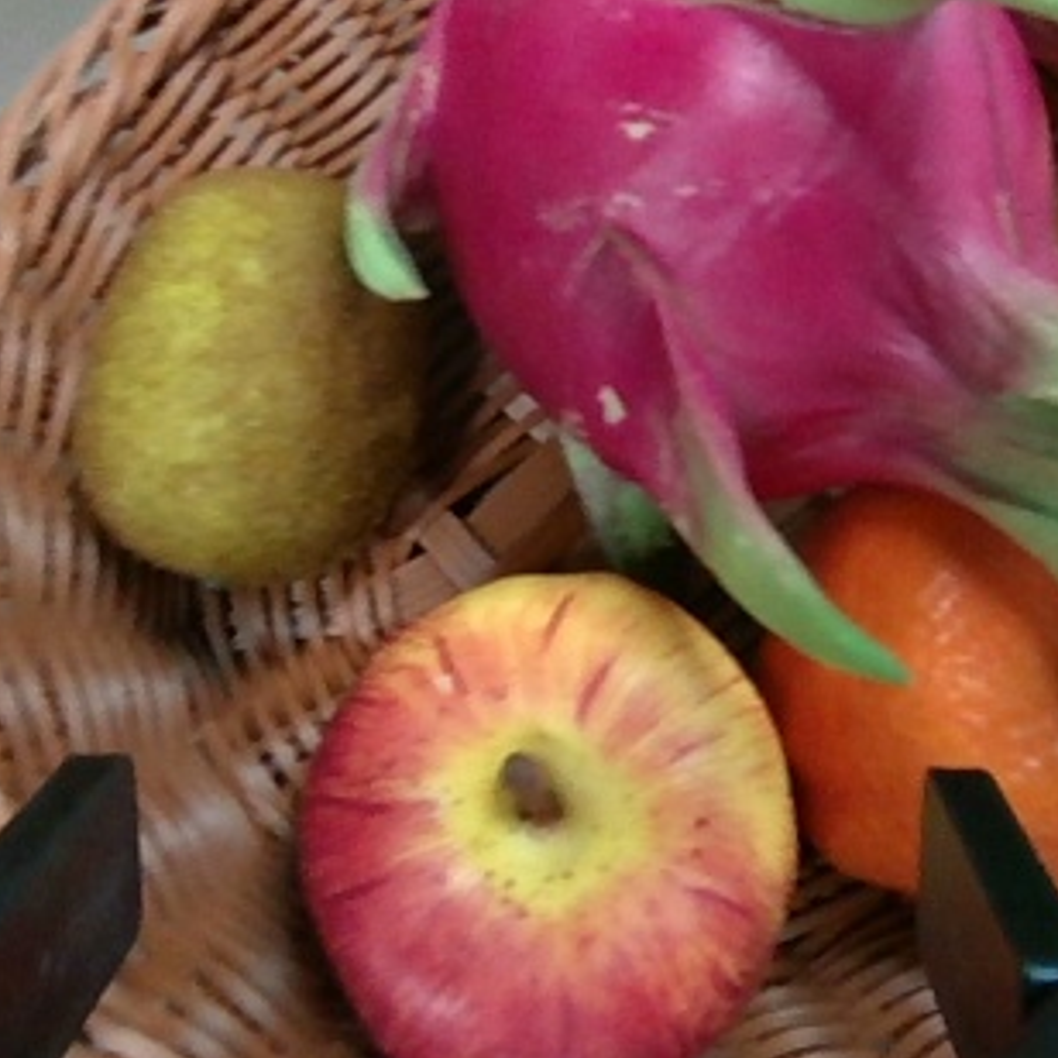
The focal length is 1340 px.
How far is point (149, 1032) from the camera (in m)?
0.17
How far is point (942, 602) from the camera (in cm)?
18.7
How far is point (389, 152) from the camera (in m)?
0.21
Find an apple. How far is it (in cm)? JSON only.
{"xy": [547, 808], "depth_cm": 17.6}
